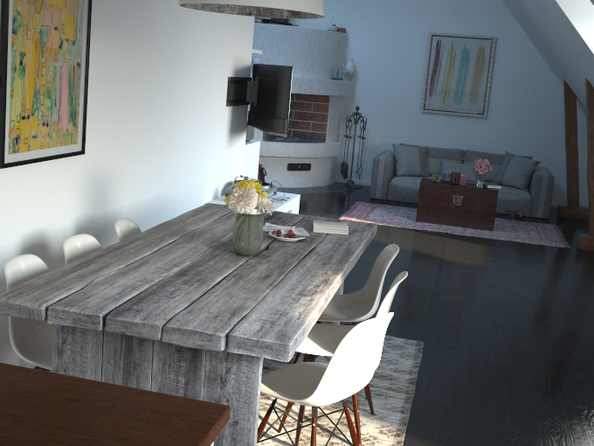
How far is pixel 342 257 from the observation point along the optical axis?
3.92 metres

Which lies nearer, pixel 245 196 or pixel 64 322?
pixel 64 322

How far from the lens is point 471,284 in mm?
6733

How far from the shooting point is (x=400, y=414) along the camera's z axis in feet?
13.2

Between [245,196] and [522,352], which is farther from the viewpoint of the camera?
[522,352]

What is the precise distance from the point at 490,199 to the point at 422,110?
2968 mm

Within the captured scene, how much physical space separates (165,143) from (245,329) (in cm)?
312

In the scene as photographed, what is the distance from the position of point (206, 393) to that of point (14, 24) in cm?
195

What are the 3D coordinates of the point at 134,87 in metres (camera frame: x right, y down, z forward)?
(-1.06, -0.87, 4.97)

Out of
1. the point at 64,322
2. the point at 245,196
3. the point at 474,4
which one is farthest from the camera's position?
the point at 474,4

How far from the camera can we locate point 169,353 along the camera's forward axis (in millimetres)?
2940

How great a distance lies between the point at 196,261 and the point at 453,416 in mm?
1584

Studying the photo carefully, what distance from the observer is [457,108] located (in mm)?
11677

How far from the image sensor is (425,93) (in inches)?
462

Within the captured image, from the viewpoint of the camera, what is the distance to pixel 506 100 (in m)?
11.5

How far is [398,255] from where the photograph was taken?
758cm

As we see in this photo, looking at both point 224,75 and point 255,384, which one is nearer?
point 255,384

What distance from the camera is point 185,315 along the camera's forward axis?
2824 mm

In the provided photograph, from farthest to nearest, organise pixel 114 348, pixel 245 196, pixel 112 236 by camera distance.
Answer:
pixel 112 236
pixel 245 196
pixel 114 348

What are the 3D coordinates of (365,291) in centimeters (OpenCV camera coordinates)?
(39, 39, 443)

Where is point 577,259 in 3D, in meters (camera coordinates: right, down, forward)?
(2.91, 0.37, 8.13)

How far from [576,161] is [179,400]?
978 centimetres

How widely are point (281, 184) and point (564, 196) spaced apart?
4.20 m
